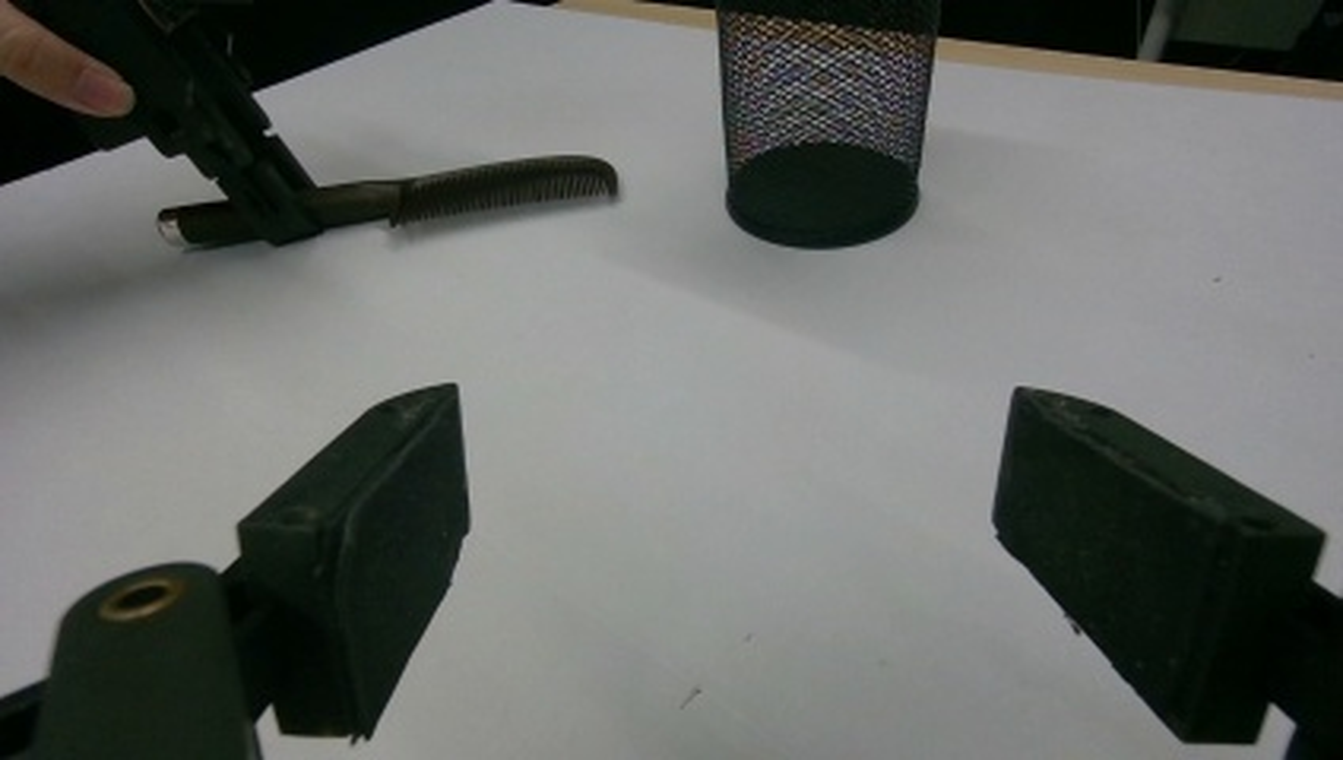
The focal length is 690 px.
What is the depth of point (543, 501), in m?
0.200
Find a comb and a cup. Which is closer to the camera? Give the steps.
Comb: at (552, 178), depth: about 32.9 cm
Cup: at (821, 58), depth: about 22.7 cm
Comparison: 22.7 < 32.9
Closer: cup
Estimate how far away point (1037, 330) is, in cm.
22.9
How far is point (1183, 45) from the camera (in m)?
1.343
